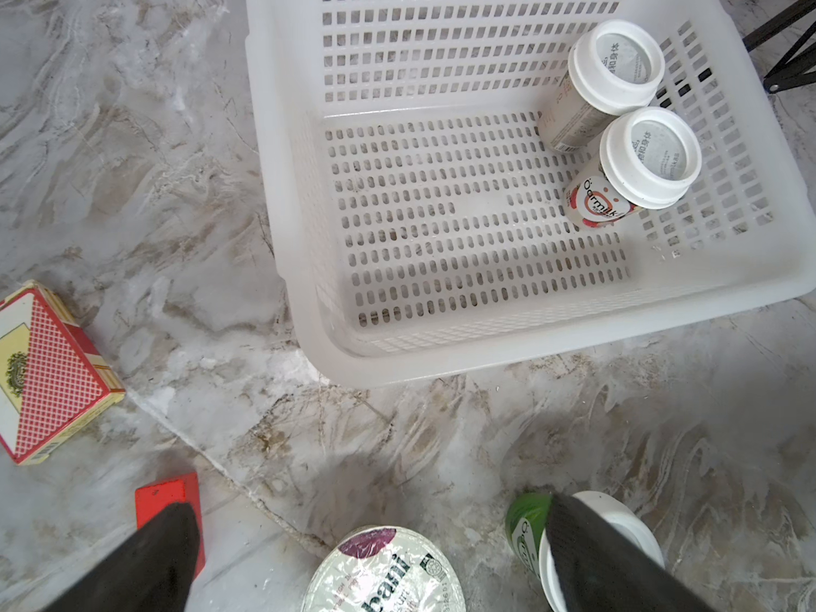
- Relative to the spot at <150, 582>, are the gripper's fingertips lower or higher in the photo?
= higher
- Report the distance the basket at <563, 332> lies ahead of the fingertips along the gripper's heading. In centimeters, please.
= 10.7
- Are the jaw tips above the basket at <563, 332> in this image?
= no
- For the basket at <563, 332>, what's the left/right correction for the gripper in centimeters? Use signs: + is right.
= 10.1
